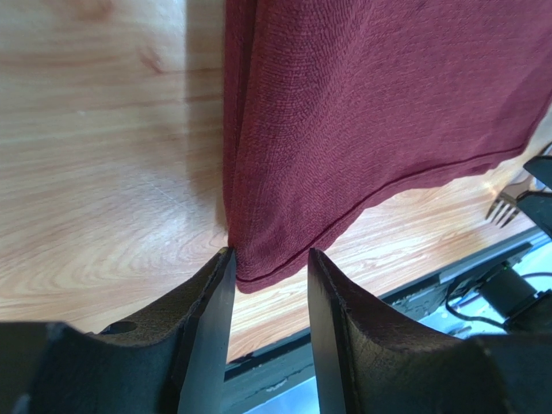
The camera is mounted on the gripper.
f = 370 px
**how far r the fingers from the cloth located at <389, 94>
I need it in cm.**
8.9 centimetres

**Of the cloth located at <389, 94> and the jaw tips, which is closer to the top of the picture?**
the cloth located at <389, 94>

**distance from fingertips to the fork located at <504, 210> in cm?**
32.3 centimetres

